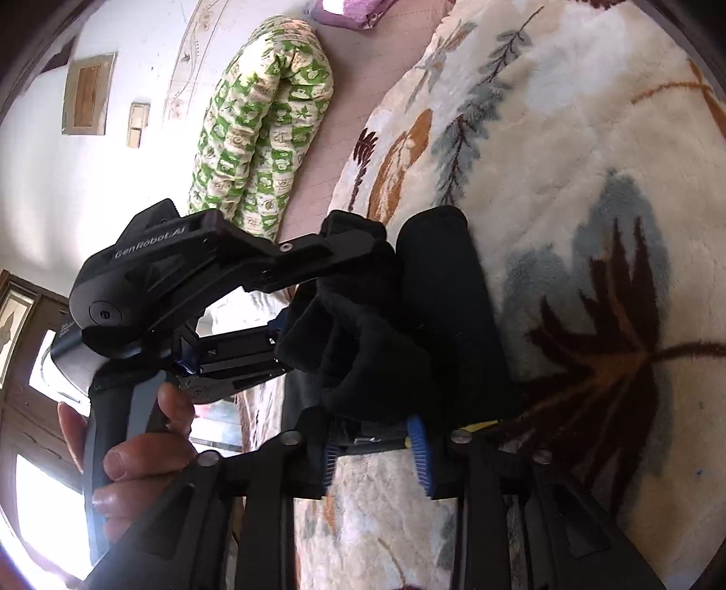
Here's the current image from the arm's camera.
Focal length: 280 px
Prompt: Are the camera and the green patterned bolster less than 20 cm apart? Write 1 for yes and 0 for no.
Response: 0

